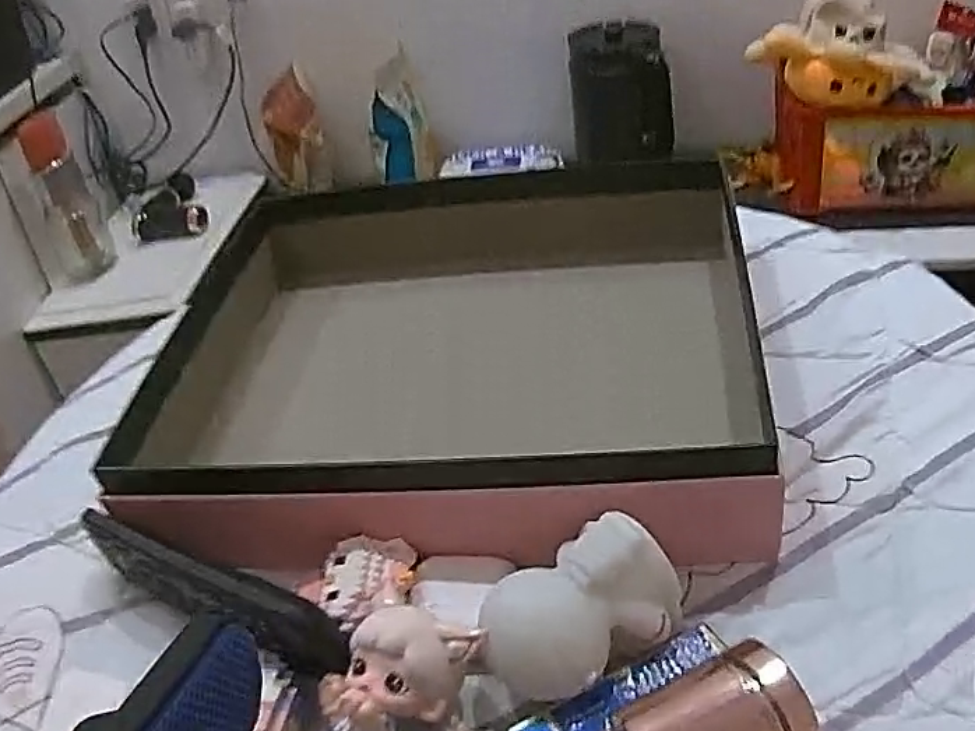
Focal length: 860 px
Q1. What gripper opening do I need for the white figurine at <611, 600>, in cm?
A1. about 3.7 centimeters

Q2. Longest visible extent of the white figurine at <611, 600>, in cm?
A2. about 7.0 centimeters

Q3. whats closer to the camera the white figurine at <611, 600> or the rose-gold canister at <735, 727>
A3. the rose-gold canister

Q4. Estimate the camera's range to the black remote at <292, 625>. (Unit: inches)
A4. about 10.6 inches

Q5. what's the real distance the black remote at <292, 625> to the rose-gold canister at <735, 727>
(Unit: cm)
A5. about 14.9 centimeters

